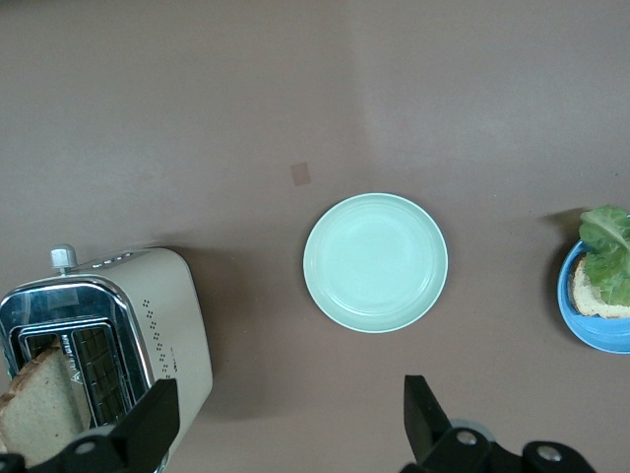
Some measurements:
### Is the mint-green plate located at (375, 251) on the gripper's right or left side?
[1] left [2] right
2

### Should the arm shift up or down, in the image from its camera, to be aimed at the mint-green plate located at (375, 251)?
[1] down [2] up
2

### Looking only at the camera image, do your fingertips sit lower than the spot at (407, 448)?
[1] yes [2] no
2

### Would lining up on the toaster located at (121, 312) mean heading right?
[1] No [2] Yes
1

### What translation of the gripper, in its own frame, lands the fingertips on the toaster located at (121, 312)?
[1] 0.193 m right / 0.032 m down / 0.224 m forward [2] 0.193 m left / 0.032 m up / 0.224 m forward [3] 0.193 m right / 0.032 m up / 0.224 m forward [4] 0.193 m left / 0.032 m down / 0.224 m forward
4

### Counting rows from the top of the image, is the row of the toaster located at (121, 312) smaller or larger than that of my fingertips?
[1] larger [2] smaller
2

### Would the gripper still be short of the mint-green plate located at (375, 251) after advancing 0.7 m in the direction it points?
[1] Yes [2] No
2

